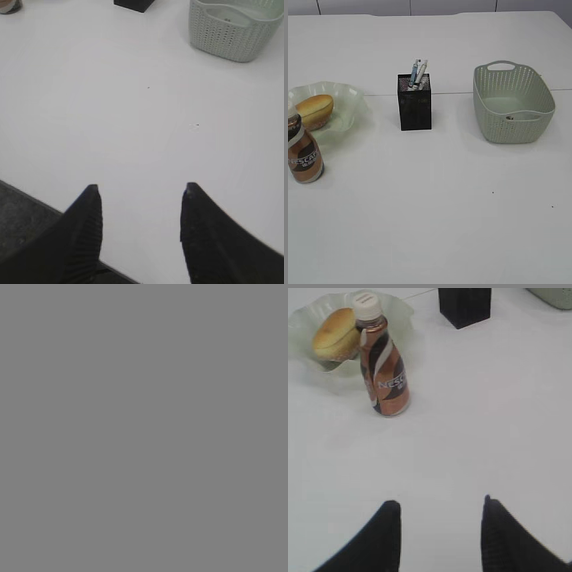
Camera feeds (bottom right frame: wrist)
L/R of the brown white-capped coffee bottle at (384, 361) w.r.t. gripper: left
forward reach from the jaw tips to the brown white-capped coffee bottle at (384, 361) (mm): 312
